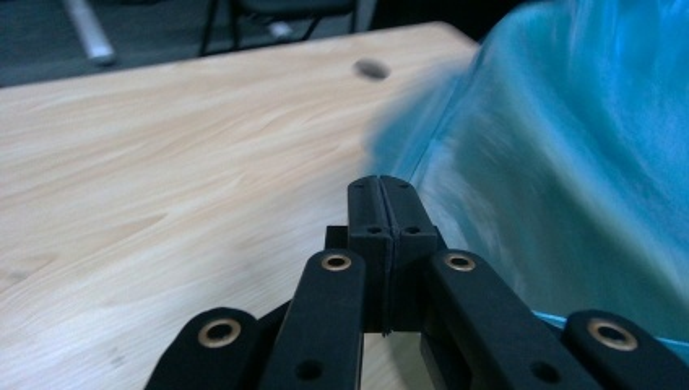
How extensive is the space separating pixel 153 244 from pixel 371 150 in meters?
0.225

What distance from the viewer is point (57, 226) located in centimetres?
25.1

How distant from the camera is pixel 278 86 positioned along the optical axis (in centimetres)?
41.5

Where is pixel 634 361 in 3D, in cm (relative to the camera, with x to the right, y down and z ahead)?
(4.2, 2.4, 5.1)

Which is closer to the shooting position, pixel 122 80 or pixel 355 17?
pixel 122 80

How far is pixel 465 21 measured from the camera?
1.262 meters

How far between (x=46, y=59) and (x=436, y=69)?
1439mm

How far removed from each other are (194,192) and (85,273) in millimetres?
95

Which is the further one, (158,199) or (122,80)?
(122,80)

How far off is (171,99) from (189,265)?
0.637ft

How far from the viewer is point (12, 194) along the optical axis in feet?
0.851

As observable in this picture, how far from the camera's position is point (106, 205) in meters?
0.270

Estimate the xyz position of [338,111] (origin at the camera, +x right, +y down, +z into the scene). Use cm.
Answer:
(-0.7, -9.8, 41.2)

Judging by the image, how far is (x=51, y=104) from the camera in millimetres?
321

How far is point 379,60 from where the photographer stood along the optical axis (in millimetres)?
509

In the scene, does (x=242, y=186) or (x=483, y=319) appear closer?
(x=483, y=319)

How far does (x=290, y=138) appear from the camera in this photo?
363 millimetres

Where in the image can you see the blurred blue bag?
(569, 163)
